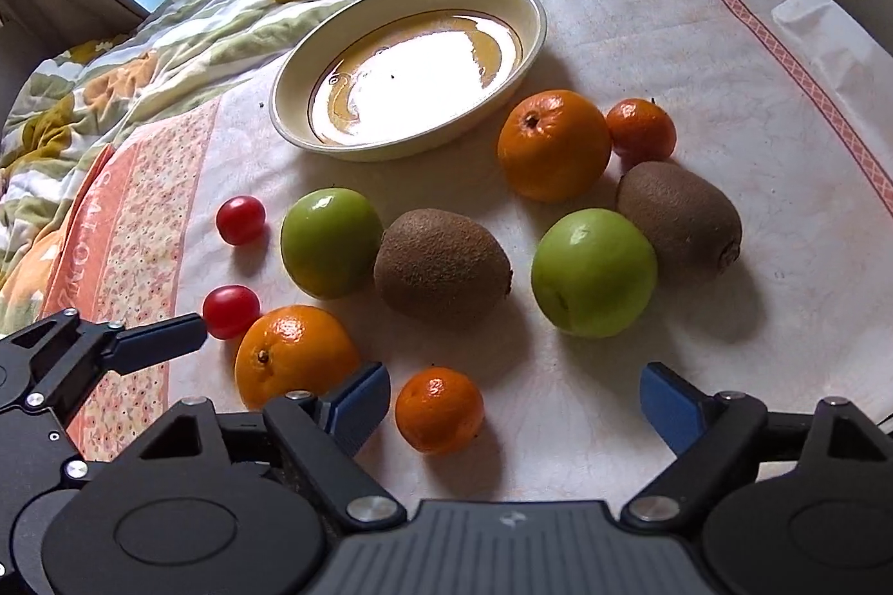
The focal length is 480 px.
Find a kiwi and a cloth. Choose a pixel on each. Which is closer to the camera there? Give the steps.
Kiwi: at (440, 264), depth ≈ 21.0 cm
Cloth: at (794, 130), depth ≈ 25.8 cm
Comparison: 21.0 < 25.8
Closer: kiwi
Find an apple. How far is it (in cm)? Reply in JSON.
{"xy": [331, 242], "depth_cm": 22.2}
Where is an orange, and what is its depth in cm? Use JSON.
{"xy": [552, 143], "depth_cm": 22.4}
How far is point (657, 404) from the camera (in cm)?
12.0
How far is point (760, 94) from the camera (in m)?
0.277
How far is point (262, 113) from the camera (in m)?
0.354
